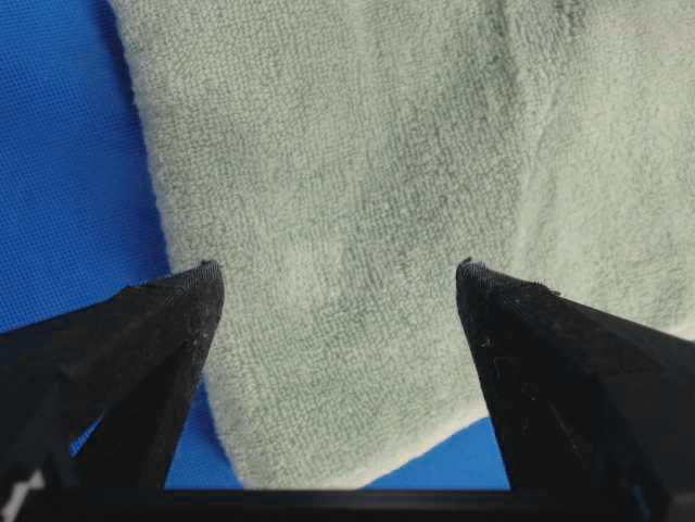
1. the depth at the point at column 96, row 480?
12.2 cm
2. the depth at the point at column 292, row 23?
21.8 cm
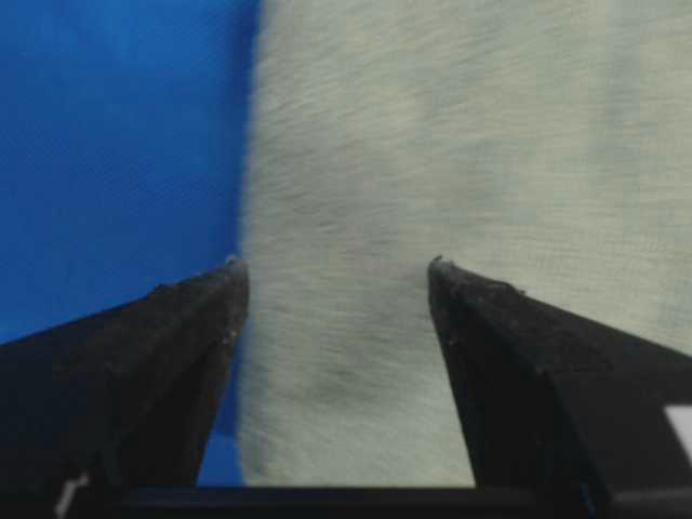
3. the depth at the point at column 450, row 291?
14.4 cm
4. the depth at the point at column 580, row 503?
8.2 cm
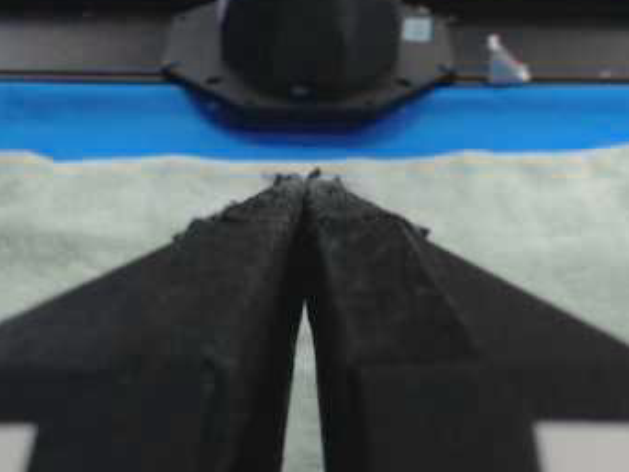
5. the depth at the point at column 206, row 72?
71.4 cm
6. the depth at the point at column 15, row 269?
13.7 cm
